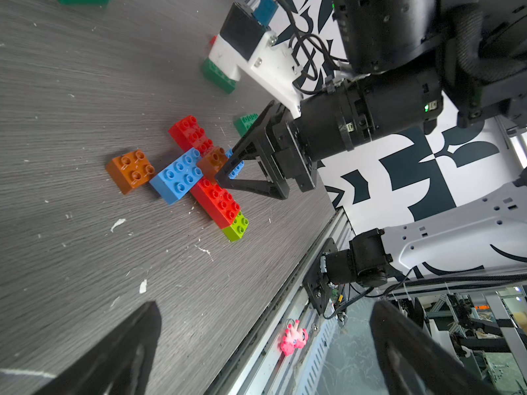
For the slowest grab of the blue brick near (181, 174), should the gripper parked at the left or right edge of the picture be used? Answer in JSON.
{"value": "right"}

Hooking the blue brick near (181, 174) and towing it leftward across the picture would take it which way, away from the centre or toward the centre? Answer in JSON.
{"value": "away from the centre"}

